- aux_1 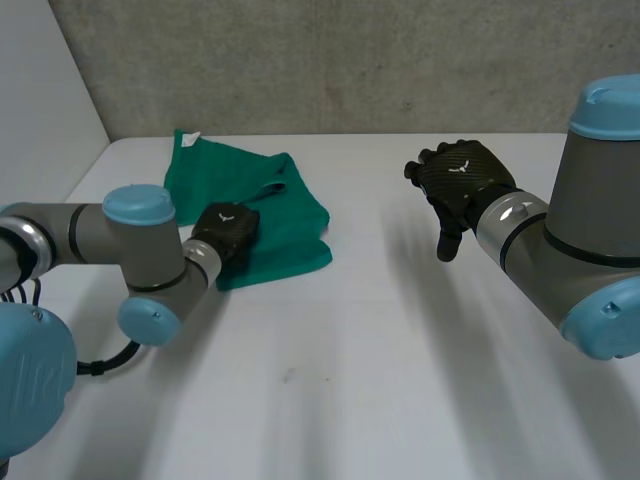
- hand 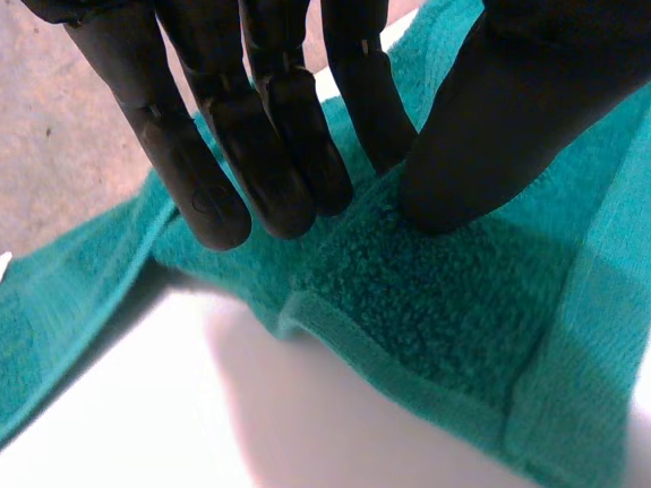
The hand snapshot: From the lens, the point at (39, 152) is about 47 cm away.
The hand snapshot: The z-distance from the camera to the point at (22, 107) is 45 cm.
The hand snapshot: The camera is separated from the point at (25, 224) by 48 cm.
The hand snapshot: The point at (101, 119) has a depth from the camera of 49 cm.
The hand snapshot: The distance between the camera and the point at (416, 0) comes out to 63 cm.
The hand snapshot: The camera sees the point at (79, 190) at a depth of 49 cm.
